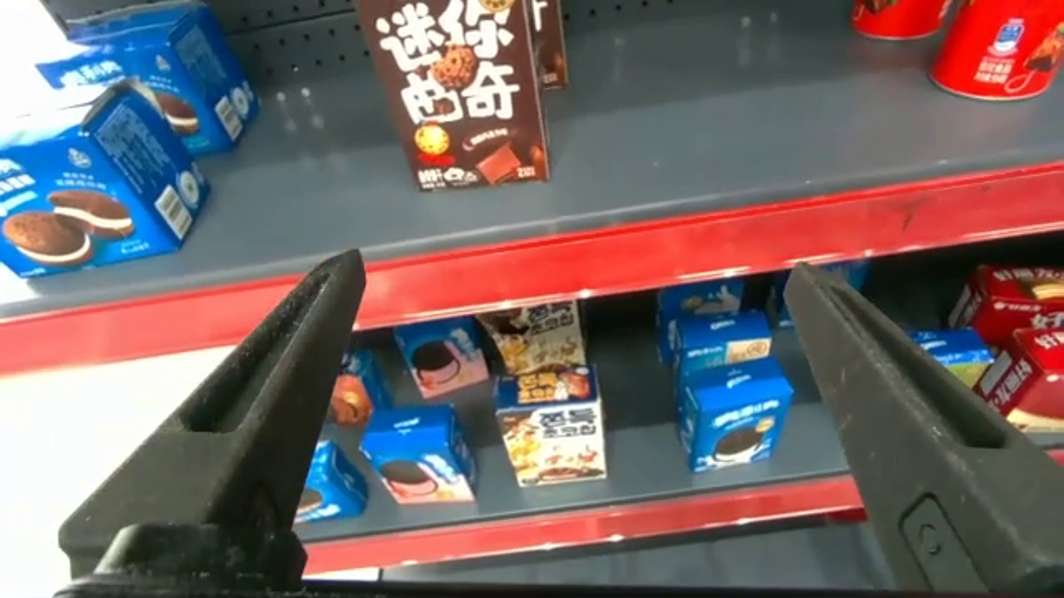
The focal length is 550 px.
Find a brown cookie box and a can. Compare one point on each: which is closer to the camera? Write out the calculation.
Brown cookie box: pixel (449, 47), depth ≈ 29.9 cm
Can: pixel (1003, 49), depth ≈ 34.4 cm
Compare the depths: 29.9 < 34.4
Answer: brown cookie box
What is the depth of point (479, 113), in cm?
32.8
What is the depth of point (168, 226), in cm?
36.3
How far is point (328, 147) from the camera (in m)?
0.438
